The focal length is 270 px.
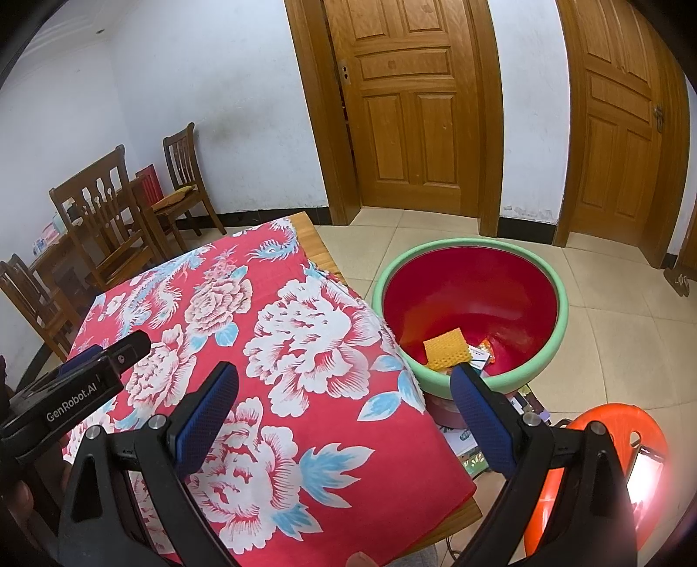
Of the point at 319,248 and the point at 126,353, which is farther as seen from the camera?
the point at 319,248

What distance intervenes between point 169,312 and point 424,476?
39.4cm

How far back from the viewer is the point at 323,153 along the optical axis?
134.7 centimetres

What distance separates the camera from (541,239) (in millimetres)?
1162

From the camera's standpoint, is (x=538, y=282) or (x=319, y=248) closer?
(x=538, y=282)

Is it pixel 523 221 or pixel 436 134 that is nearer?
pixel 523 221

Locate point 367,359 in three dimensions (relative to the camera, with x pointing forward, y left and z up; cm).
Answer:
(23.8, -1.9, -6.4)

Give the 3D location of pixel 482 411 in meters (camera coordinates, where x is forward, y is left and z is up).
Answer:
(0.077, -0.047, -0.042)

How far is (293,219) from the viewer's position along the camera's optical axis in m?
0.506

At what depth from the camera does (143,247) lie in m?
1.050

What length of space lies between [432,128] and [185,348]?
1519 millimetres

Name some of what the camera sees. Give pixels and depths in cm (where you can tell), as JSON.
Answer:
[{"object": "orange plastic stool", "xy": [623, 421]}, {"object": "yellow sponge-like square", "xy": [446, 347], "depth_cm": 45.4}]

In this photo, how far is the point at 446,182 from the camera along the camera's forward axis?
1.422m

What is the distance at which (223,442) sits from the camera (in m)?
0.188

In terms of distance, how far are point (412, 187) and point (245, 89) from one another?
3.968 ft

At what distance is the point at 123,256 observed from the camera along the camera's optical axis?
96.5 cm

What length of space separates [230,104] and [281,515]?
187.1cm

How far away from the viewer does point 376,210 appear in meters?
1.710
